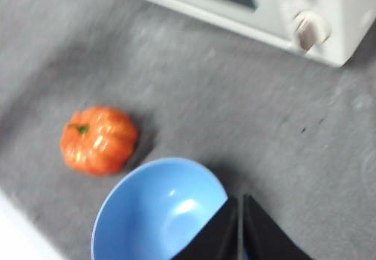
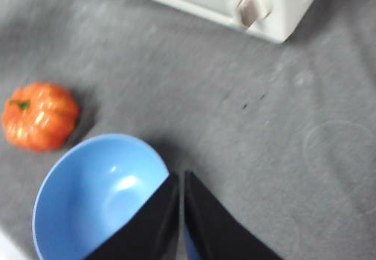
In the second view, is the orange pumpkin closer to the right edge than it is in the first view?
No
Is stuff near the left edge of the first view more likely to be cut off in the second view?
Yes
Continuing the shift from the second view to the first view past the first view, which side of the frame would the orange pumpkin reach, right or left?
Right
